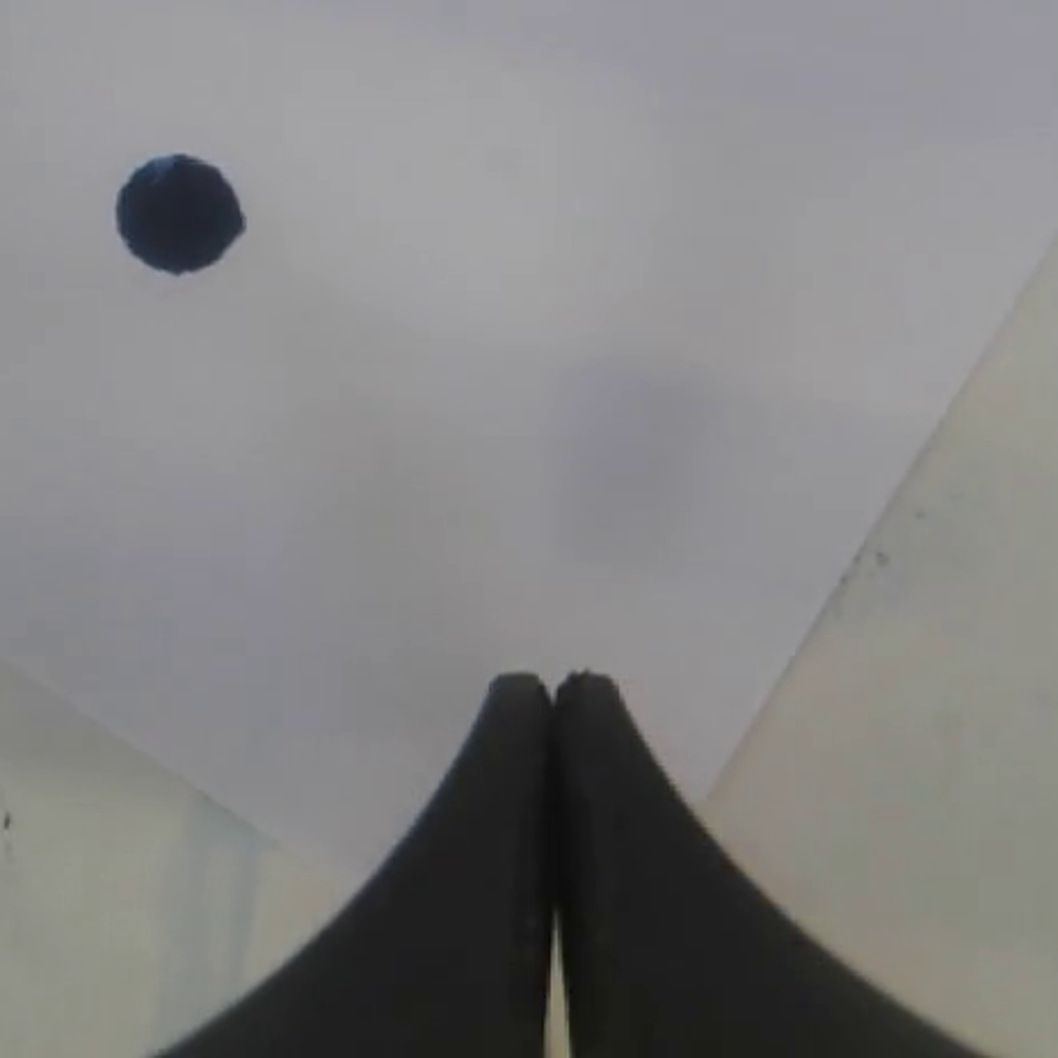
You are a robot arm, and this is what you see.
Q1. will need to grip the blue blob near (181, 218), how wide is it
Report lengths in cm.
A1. 1.6 cm

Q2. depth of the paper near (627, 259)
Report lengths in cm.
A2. 15.3 cm

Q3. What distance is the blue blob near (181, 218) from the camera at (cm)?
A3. 15.0 cm

